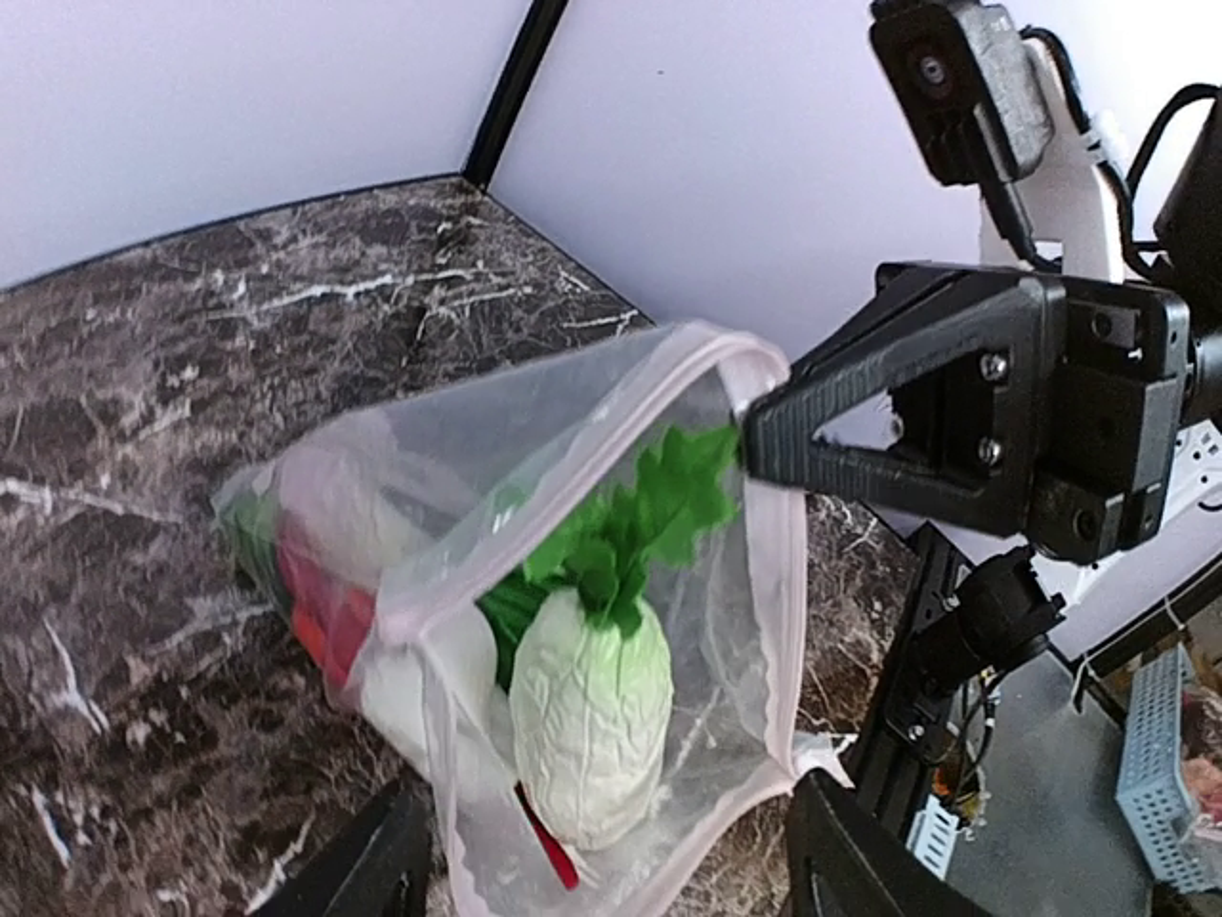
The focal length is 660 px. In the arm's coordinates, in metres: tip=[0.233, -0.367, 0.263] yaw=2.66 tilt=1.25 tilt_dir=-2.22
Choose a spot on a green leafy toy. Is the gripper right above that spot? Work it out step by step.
Green leafy toy: at (583, 654)
Where the gripper would land: (385, 911)
Gap right in the picture ≈ 0.016 m
Gap up in the picture ≈ 0.056 m
Picture right, in the arm's axes = (cos(yaw), sin(yaw)) = (cos(2.66), sin(2.66)) = (-0.886, 0.463)
Picture up, in the arm's axes = (-sin(yaw), cos(yaw)) = (-0.463, -0.886)
Move = gap right · picture right + gap up · picture up = 0.016 · (-0.886, 0.463) + 0.056 · (-0.463, -0.886) = (-0.040, -0.042) m
New position = tip + move = (0.233, -0.367) + (-0.040, -0.042) = (0.193, -0.409) m
Distance to move = √((-0.040)² + (-0.042)²) = 0.058 m
Lined up (within 0.02 m)? 0.058 ≥ 0.02, so no
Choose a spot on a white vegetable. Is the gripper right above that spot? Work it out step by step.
White vegetable: at (592, 692)
Where the gripper would land: (385, 911)
Gap right in the picture ≈ 0.021 m
Gap up in the picture ≈ 0.047 m
Picture right, in the arm's axes = (cos(yaw), sin(yaw)) = (cos(2.66), sin(2.66)) = (-0.886, 0.463)
Picture up, in the arm's axes = (-sin(yaw), cos(yaw)) = (-0.463, -0.886)
Move = gap right · picture right + gap up · picture up = 0.021 · (-0.886, 0.463) + 0.047 · (-0.463, -0.886) = (-0.040, -0.032) m
New position = tip + move = (0.233, -0.367) + (-0.040, -0.032) = (0.193, -0.399) m
Distance to move = √((-0.040)² + (-0.032)²) = 0.051 m
Lined up (within 0.02 m)? 0.051 ≥ 0.02, so no
